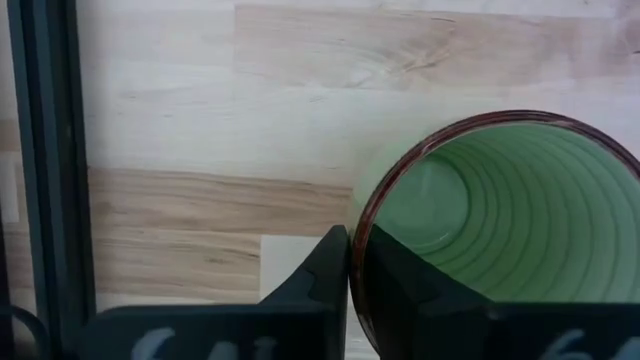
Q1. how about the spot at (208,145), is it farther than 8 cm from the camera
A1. Yes

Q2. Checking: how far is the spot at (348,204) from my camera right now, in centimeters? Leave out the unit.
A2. 19.5

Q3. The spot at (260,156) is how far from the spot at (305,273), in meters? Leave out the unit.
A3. 0.131

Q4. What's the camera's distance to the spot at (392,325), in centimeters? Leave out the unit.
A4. 7.2

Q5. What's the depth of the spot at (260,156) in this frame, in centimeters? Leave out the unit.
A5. 19.3

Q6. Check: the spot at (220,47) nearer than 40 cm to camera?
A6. Yes

